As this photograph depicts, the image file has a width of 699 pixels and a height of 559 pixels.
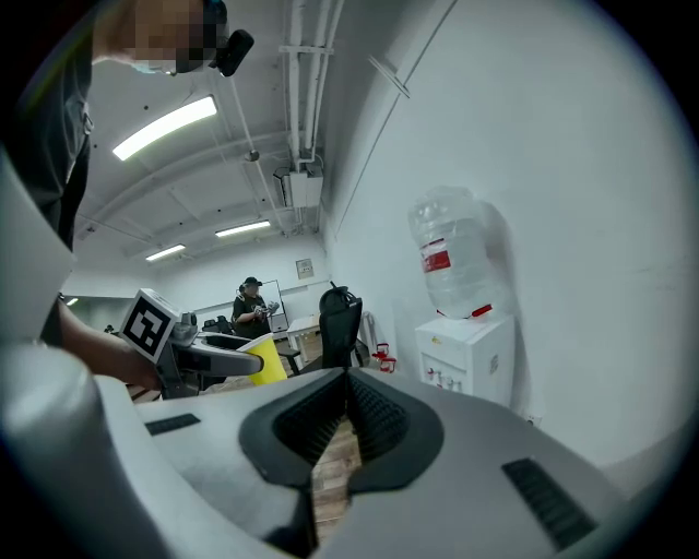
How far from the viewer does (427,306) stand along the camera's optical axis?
0.945 meters

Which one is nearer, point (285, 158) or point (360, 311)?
point (360, 311)

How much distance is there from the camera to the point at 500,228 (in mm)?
458

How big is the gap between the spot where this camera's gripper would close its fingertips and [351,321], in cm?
105.1

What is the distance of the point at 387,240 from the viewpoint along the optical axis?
49.31 inches

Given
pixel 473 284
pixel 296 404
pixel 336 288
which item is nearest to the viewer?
pixel 296 404

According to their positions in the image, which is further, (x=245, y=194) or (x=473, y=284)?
(x=245, y=194)

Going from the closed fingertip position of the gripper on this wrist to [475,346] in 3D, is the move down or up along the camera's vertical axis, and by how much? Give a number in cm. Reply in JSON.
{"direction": "down", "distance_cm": 12.9}

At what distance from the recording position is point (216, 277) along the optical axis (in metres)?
3.344

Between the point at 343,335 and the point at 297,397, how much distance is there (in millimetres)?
1038

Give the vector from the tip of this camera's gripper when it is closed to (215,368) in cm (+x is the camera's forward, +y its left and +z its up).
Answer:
(4.1, 14.9, -4.7)

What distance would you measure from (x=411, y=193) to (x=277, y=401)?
1.077m

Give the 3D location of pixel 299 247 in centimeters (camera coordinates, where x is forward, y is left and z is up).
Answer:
(383.6, 121.3, 85.8)

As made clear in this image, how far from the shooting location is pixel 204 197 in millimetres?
2122

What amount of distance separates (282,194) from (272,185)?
1.061ft

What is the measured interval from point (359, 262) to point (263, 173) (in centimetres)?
209.4

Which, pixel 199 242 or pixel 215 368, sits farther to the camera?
pixel 199 242

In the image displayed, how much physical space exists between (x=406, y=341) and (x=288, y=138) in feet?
8.249

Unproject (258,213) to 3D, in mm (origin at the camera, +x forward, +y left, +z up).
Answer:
(2953, 1859, 1408)

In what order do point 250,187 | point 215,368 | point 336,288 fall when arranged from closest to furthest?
1. point 215,368
2. point 336,288
3. point 250,187

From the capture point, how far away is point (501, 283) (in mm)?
480

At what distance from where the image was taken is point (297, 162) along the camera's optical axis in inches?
69.34

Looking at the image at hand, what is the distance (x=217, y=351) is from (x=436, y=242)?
0.609 metres

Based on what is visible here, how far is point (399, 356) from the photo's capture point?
1397 millimetres

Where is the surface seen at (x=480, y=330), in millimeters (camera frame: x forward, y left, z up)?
(422, -400, -146)

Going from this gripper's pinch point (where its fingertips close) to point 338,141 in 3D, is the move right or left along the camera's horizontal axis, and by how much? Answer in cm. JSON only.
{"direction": "left", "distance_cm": 14.8}

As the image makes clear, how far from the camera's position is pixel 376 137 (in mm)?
1020
